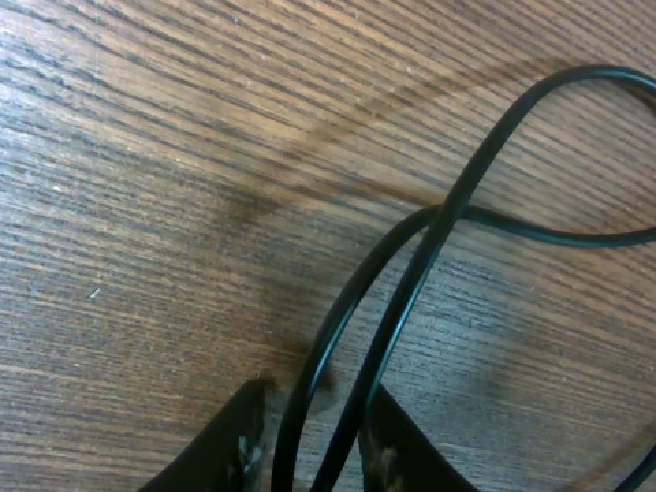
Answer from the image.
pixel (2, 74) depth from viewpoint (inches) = 2.9
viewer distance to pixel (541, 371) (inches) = 4.9
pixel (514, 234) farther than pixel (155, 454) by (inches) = 0.8
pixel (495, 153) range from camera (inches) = 4.2
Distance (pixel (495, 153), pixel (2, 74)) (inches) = 4.0
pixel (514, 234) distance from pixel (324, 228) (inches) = 2.0
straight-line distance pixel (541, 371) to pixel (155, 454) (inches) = 4.0
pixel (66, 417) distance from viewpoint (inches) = 3.3
